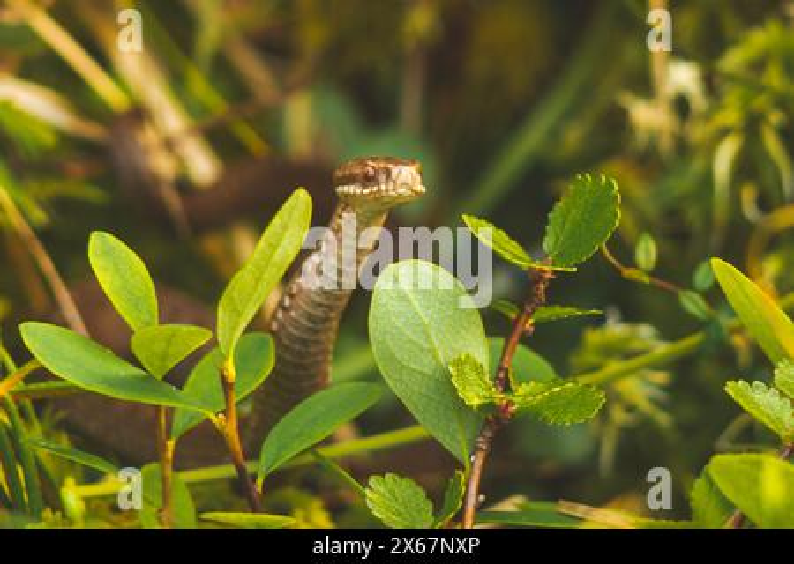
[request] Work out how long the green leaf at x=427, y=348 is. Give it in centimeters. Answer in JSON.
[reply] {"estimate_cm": 4.8}
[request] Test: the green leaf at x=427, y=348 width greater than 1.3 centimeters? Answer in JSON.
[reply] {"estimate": true}
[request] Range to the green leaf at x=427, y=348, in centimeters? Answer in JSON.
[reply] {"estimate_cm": 36.5}
